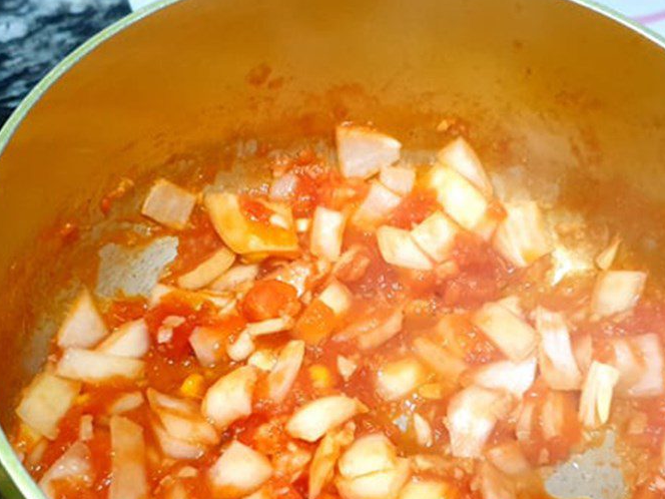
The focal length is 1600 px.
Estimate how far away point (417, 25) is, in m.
0.478
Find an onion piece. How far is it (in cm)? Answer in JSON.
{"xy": [126, 480], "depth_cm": 43.3}
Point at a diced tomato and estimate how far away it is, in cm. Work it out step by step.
Pixel: (270, 300)
Edge pixels: (241, 304), (297, 297)
Apparent span = √((297 - 241)² + (304 - 297)²) = 56 px
True span ≈ 1.7 cm
Distance = focal length × true span / apparent span = 1600 × 1.7 / 56 = 48.6 cm
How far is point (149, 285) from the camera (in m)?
0.494
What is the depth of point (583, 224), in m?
0.515
